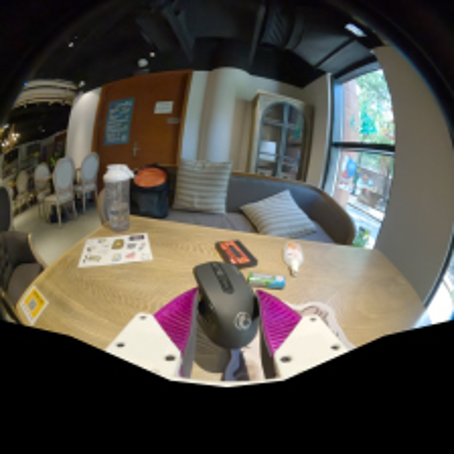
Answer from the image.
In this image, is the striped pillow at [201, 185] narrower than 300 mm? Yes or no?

No

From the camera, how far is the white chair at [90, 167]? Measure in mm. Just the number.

2231

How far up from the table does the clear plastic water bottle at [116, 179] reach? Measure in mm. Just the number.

210

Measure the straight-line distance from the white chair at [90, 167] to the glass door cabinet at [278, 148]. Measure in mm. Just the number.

3073

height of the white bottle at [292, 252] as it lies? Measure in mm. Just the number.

23

